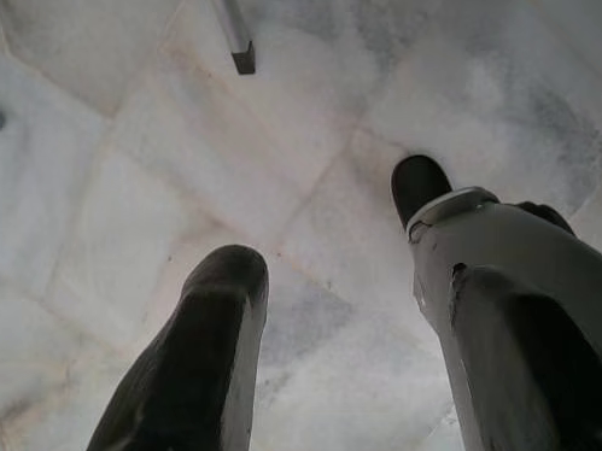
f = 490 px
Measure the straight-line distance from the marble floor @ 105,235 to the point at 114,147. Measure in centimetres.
12.3

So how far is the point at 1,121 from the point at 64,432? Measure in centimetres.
46.8

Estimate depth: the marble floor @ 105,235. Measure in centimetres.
68.7

